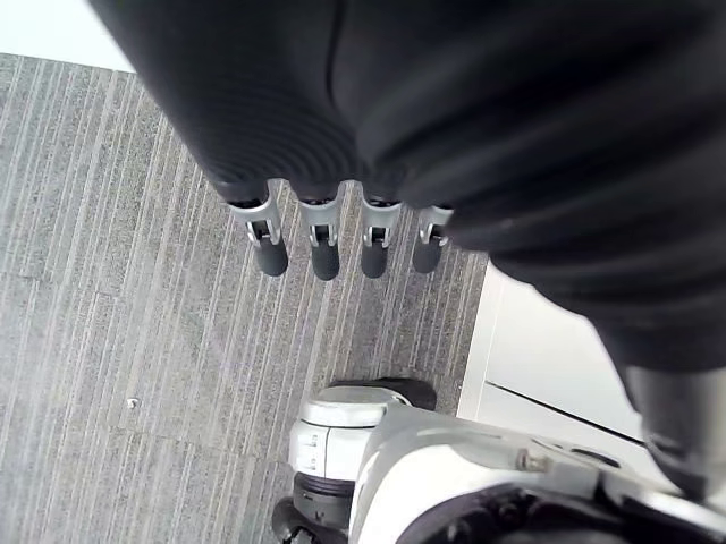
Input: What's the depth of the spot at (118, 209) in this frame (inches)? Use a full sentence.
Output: The spot at (118, 209) lies at roughly 22 inches from the camera.
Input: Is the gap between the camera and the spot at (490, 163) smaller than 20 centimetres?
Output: yep
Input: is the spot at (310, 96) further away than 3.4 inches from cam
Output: nope
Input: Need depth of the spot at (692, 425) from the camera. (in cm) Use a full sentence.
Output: The spot at (692, 425) has a depth from the camera of 11 centimetres.
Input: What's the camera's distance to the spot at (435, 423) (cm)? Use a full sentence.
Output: The spot at (435, 423) appears at a camera distance of 16 centimetres.
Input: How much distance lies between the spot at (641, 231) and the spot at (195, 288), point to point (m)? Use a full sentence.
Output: A straight line from the spot at (641, 231) to the spot at (195, 288) would be 0.60 metres long.
